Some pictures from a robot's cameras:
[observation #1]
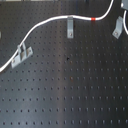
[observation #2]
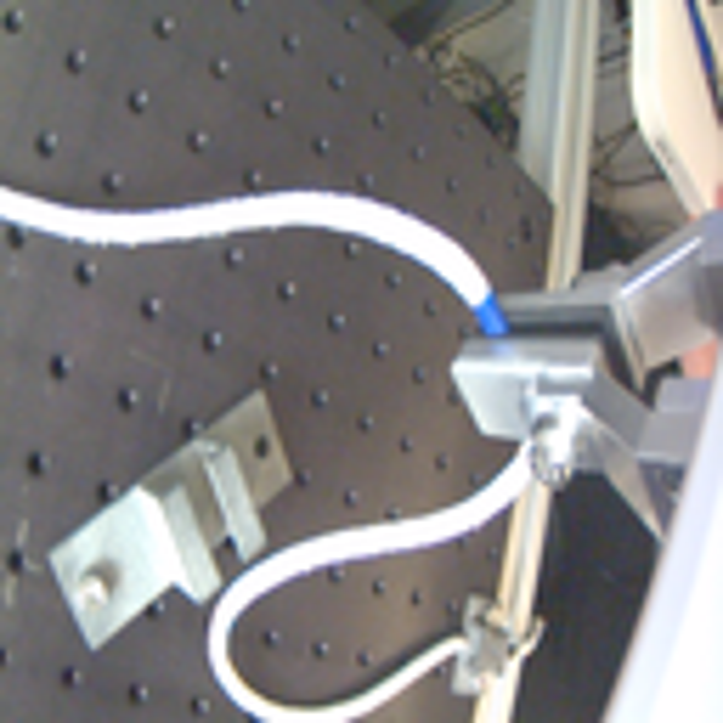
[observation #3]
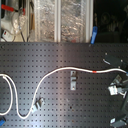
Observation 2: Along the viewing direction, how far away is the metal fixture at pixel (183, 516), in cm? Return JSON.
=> {"answer_cm": 17.6}
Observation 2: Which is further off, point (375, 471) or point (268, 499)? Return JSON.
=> {"answer": "point (375, 471)"}
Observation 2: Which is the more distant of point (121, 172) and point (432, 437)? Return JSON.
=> {"answer": "point (432, 437)"}
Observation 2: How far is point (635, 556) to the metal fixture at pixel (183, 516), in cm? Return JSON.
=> {"answer_cm": 64.1}
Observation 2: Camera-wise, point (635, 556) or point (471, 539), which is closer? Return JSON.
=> {"answer": "point (471, 539)"}
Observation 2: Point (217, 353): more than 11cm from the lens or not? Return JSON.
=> {"answer": true}
